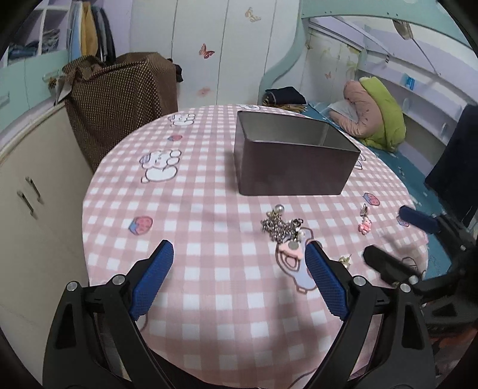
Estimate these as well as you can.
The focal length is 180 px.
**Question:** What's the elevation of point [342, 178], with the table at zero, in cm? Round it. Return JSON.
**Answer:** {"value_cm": 3}

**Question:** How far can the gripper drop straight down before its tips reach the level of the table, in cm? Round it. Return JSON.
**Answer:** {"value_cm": 3}

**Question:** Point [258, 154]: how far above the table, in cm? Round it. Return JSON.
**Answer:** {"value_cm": 5}

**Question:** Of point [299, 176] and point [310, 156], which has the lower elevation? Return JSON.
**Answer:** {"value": "point [299, 176]"}

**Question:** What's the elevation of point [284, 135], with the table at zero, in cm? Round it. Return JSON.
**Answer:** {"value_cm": 4}

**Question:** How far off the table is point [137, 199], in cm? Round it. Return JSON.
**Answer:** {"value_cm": 0}

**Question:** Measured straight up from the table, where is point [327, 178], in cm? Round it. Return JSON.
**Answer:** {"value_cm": 3}

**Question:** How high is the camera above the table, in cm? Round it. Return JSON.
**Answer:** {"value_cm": 14}

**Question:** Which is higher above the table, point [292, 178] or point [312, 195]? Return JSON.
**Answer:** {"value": "point [292, 178]"}

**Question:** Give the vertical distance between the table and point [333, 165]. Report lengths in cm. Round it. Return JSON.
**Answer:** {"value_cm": 5}

